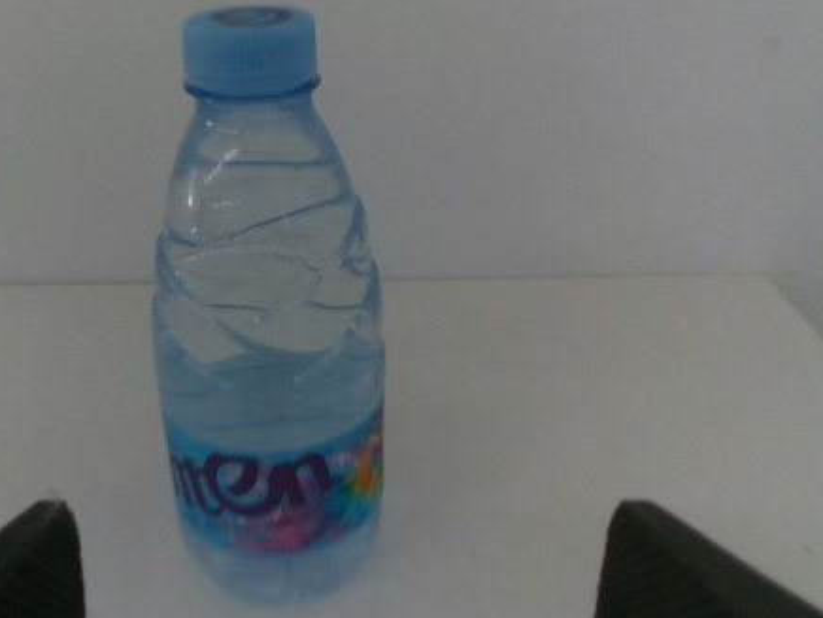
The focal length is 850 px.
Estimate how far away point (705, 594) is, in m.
0.090
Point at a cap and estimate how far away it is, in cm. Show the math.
Position in the image: (246, 44)
Edge pixels: (184, 51), (314, 51)
Size in pixels = 314 - 184 = 130 px
Real size ≈ 3.0 cm
Distance from the camera = focal length · real size / size in pixels = 850 · 3.0 / 130 = 19.6 cm
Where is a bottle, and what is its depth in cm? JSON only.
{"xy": [267, 303], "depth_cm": 21.5}
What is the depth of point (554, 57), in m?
0.400
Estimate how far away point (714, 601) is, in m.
0.088
